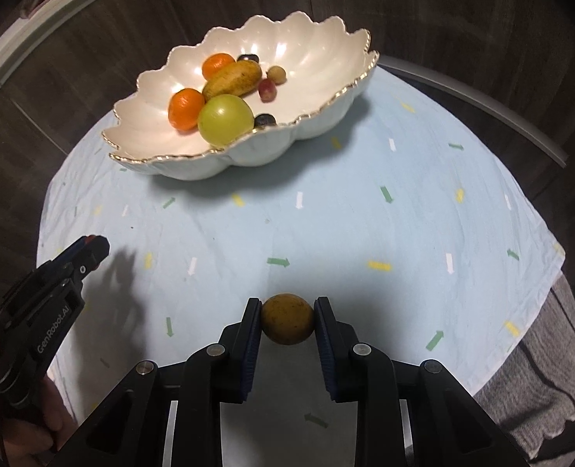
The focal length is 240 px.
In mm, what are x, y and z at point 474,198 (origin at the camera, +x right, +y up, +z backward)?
(151, 29, -149)

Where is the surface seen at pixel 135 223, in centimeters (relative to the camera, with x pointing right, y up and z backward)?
(-15.1, 1.2, -20.3)

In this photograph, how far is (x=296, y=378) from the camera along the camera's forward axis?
128 mm

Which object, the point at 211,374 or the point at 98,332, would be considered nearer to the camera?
the point at 211,374

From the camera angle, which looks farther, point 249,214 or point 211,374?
point 249,214

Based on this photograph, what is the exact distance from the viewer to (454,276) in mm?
131

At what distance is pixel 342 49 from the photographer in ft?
0.65

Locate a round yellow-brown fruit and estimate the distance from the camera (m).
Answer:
(288, 318), 0.099 m

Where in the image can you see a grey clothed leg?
(537, 382)

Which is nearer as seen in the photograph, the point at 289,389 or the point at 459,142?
the point at 289,389

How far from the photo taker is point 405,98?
202 mm

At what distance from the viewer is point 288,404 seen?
0.12 metres

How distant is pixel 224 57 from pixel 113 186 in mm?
211

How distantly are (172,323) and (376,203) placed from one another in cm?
17.6

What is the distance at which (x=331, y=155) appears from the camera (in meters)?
0.19

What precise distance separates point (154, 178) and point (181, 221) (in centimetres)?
7.6

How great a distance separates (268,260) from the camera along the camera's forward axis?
164mm

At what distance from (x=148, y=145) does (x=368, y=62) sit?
22.2 cm

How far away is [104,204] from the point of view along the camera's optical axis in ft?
0.74
